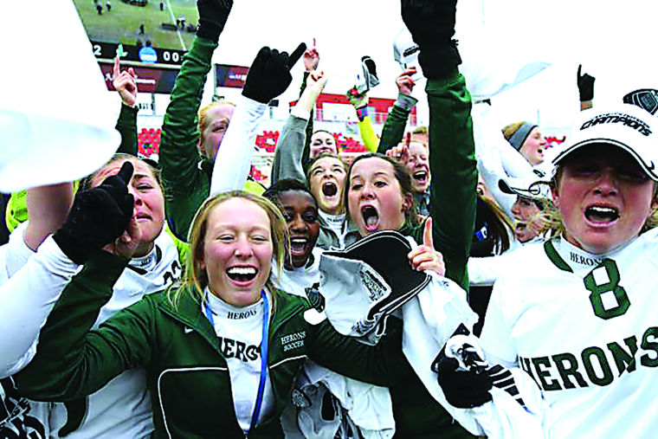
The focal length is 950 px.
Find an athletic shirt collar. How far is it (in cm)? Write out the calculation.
Location: (576, 256)
Opposite edges: (546, 253), (613, 259)
Size in pixels = sqrt((613 - 546)^2 + (259 - 253)^2) = 67 px
Real size: about 13.1 cm
Distance from the camera = focal length * real size / size in pixels = 950 * 13.1 / 67 = 185.7 cm
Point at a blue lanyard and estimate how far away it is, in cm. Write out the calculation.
Location: (262, 352)
Opposite edges: (252, 429), (261, 290)
Size in pixels = sqrt((261 - 252)^2 + (429 - 290)^2) = 139 px
Real size: about 28.4 cm
Distance from the camera = focal length * real size / size in pixels = 950 * 28.4 / 139 = 194.1 cm
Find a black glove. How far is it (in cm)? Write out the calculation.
Location: (97, 216)
Opposite edges: (67, 255), (132, 164)
Size in pixels = sqrt((132 - 67)^2 + (255 - 164)^2) = 112 px
Real size: about 19.0 cm
Distance from the camera = focal length * real size / size in pixels = 950 * 19.0 / 112 = 161.2 cm
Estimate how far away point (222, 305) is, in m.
1.98
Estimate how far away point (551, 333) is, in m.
1.80
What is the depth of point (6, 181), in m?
1.32
